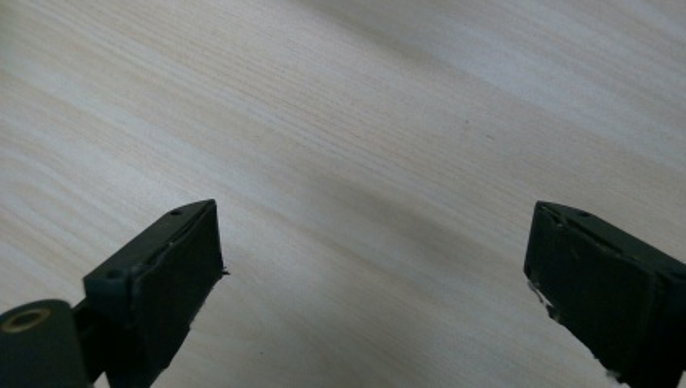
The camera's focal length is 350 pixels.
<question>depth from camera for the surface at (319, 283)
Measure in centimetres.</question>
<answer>13.9 cm</answer>
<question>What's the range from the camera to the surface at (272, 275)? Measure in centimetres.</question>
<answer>14.1 cm</answer>
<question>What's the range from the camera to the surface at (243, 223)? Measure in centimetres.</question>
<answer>14.1 cm</answer>
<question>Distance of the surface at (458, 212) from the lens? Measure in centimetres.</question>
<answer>13.2 cm</answer>
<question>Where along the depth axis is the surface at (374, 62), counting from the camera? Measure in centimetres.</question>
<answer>13.4 cm</answer>
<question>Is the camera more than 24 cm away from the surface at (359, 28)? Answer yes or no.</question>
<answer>no</answer>
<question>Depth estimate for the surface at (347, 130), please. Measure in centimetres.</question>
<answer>13.6 cm</answer>
